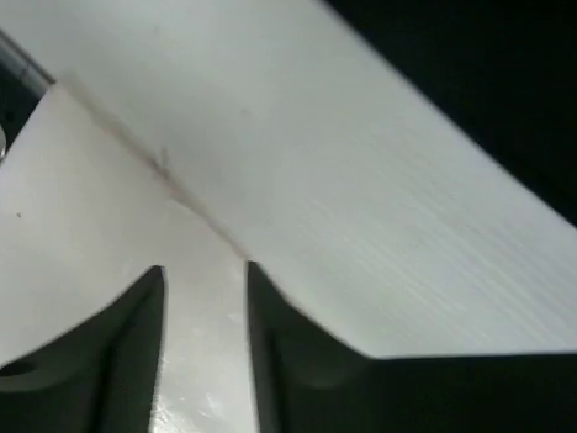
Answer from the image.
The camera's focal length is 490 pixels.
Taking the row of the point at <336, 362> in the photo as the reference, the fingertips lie above it.
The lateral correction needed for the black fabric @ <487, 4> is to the right.
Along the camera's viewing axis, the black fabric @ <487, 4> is 0.19 m out.
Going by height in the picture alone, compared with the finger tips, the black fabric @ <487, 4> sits higher.
